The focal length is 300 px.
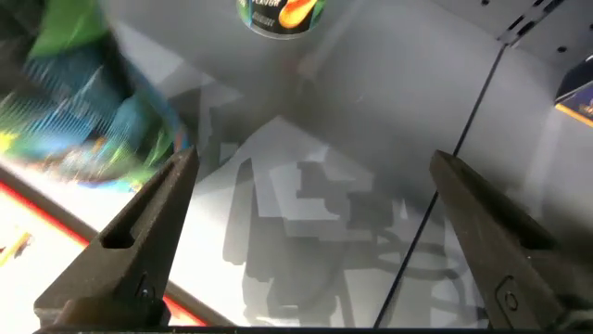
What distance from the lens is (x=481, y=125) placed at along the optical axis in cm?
22.9

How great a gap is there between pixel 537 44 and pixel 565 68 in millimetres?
29

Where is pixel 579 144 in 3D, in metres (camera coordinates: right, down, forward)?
(0.218, -0.017, 0.229)

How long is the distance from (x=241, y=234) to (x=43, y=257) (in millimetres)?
120

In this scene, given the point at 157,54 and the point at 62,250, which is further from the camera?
the point at 157,54

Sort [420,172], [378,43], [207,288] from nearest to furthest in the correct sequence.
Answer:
[207,288] < [420,172] < [378,43]

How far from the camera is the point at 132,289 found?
0.233 ft

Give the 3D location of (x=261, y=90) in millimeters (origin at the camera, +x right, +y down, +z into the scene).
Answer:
(-25, -57, 226)

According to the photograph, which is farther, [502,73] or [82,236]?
[502,73]

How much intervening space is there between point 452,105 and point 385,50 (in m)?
0.07

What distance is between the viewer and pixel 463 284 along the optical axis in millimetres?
190

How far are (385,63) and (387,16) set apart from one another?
4.9cm

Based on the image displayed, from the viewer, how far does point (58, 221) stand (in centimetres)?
18.7

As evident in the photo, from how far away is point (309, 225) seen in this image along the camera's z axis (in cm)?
19.4

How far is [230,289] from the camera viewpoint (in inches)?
6.96

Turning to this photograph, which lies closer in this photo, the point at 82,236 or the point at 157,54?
the point at 82,236

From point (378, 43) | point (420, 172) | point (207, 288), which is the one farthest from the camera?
point (378, 43)

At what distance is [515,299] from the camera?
75 millimetres

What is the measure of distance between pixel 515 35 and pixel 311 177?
0.638 feet

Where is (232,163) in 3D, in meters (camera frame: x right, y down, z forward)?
(-0.042, -0.002, 0.204)

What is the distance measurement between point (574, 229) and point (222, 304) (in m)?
0.24

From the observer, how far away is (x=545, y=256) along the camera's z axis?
7.3 cm

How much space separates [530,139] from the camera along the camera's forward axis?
8.95 inches
